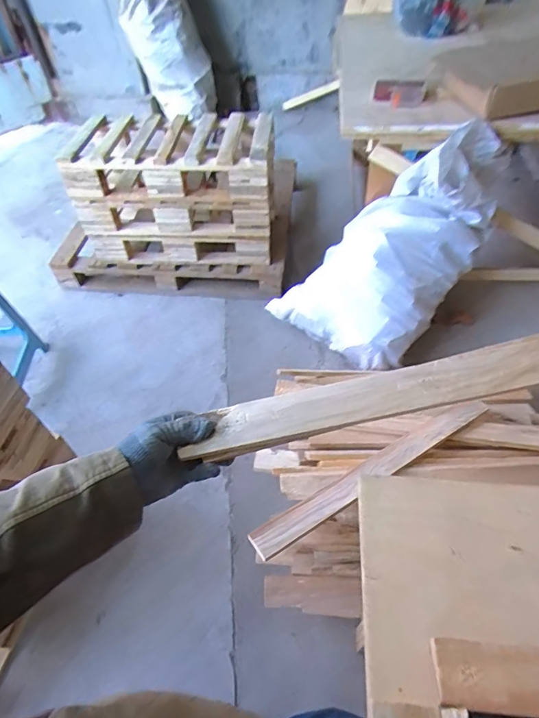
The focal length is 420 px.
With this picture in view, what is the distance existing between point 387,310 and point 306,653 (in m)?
0.86

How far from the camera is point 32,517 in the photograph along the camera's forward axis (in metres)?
0.40

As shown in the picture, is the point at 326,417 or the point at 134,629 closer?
the point at 326,417

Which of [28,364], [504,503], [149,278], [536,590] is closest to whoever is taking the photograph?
[536,590]

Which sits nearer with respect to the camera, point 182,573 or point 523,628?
point 523,628

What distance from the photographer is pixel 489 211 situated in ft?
4.00

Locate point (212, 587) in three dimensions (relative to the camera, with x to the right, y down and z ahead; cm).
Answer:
(-13.4, 53.7, 99.7)

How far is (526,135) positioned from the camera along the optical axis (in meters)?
1.14

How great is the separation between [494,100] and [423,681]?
4.000ft

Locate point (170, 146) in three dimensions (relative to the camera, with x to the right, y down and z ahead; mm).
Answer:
(-345, -741, 1478)

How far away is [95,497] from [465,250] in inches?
47.15

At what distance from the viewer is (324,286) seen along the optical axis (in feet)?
4.46

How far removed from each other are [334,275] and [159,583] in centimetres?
97.5

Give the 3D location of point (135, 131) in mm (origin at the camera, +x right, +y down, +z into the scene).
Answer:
(-484, -822, 1532)

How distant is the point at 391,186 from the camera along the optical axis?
133.7cm

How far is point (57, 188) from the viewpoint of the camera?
8.176 ft

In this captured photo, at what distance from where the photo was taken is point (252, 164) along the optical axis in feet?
4.23

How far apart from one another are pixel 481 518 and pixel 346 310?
0.89 metres

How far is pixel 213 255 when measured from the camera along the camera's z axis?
1.58 meters

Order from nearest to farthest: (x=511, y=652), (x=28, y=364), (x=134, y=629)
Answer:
1. (x=511, y=652)
2. (x=134, y=629)
3. (x=28, y=364)

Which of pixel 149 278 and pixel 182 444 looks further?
pixel 149 278

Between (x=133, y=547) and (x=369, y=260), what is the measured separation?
3.308ft

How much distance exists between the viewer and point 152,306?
5.332 feet
